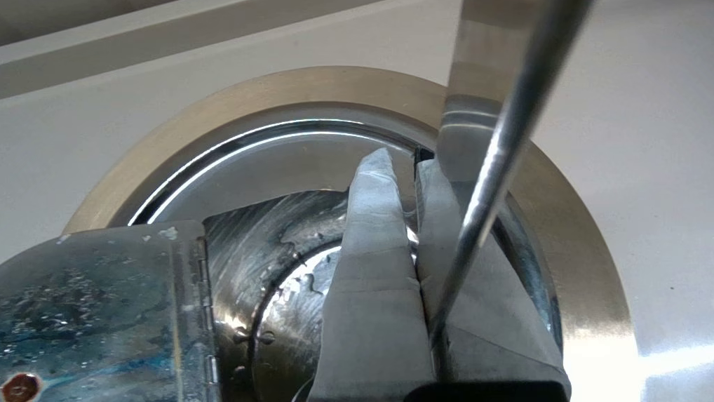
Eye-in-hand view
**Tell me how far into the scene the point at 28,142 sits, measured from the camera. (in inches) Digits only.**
11.5

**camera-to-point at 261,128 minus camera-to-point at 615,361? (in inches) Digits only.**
2.2

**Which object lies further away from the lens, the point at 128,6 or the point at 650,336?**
point at 128,6

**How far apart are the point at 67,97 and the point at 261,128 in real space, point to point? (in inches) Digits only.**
5.7

